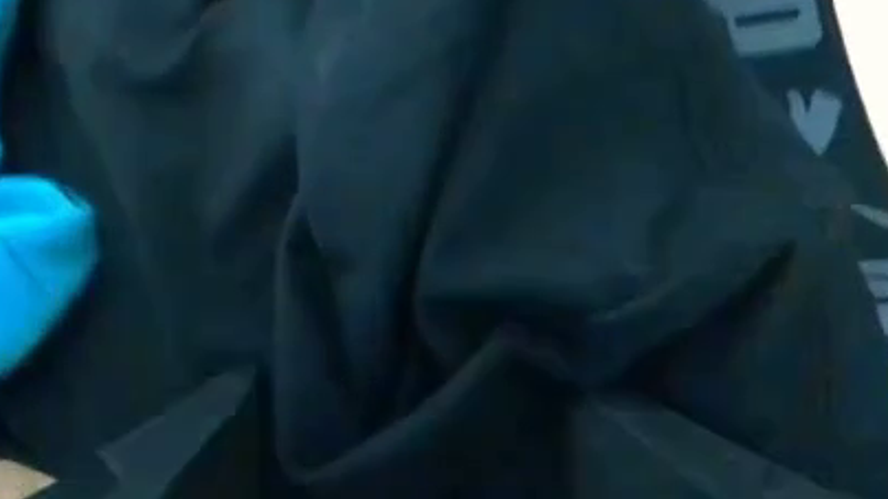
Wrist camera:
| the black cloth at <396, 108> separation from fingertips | 4.6 centimetres |
